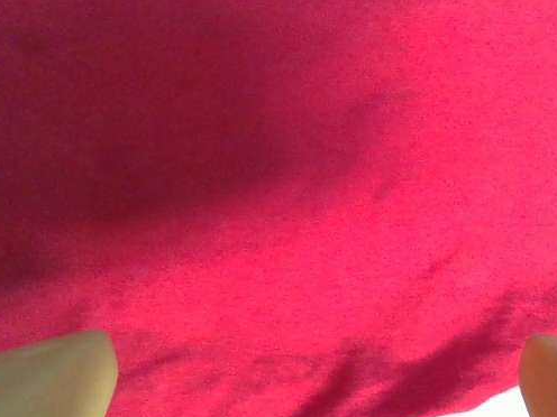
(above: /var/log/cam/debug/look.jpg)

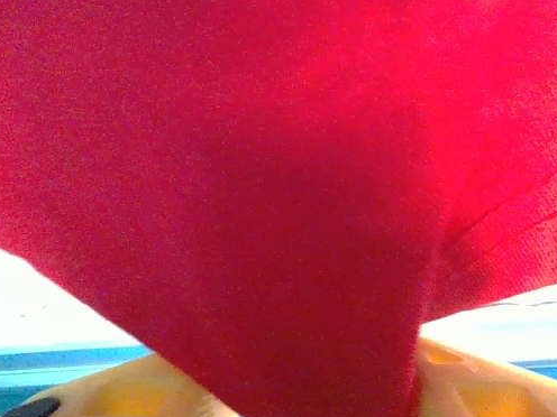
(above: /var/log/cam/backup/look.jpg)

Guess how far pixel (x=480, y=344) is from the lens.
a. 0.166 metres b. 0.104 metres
b
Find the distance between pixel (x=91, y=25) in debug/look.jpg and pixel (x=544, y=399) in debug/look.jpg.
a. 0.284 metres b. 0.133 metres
b
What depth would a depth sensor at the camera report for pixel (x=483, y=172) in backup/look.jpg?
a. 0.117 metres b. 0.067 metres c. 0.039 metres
b
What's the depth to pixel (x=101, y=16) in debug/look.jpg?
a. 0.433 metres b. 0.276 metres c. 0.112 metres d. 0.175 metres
c
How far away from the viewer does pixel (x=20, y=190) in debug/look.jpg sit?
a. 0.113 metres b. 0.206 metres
a
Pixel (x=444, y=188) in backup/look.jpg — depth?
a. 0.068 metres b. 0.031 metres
a
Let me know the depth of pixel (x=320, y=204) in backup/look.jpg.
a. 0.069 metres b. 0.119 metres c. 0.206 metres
a
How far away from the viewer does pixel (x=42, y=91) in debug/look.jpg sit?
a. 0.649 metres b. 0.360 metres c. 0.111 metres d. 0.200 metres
c
